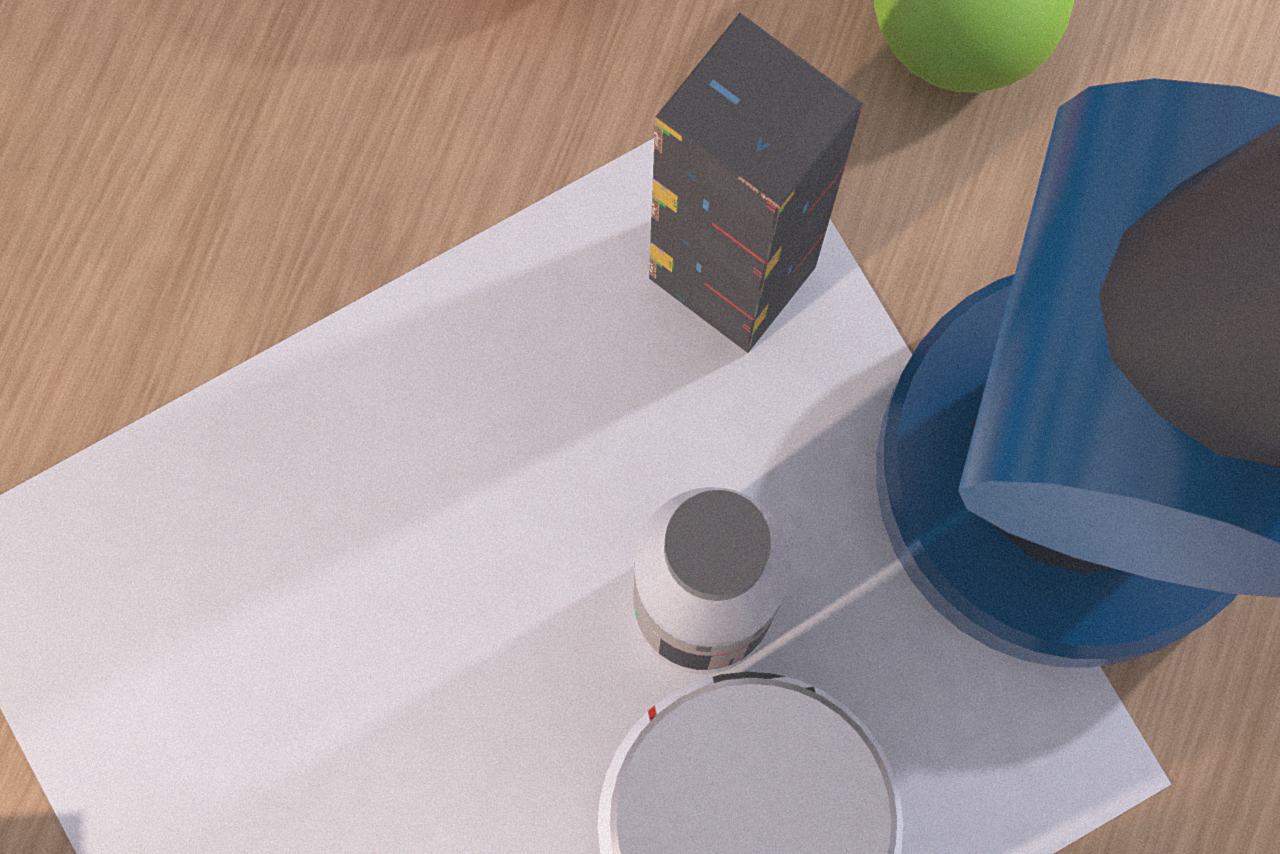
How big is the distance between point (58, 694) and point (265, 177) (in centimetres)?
19.0

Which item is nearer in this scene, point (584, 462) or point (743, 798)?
point (743, 798)

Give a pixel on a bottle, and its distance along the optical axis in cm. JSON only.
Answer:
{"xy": [709, 579], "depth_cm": 73.5}

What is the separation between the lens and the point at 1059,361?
65.8cm

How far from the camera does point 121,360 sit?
893 mm

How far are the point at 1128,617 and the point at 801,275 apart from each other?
0.512 ft

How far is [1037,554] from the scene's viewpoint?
83.6 cm

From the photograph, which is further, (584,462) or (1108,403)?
(584,462)

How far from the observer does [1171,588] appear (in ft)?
2.771

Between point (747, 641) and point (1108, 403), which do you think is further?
point (747, 641)

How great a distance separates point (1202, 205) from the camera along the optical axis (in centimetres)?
60.1

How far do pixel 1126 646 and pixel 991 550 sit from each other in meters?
0.053

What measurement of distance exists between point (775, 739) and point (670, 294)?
202mm

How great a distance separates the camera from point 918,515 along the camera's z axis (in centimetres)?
84.9

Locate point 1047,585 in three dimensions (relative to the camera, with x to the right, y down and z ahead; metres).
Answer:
(0.132, 0.051, 0.844)

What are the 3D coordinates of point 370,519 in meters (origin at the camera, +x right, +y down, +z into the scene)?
(-0.091, 0.031, 0.883)

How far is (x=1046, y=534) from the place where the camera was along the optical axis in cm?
71.1

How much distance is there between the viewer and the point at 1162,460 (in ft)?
2.090
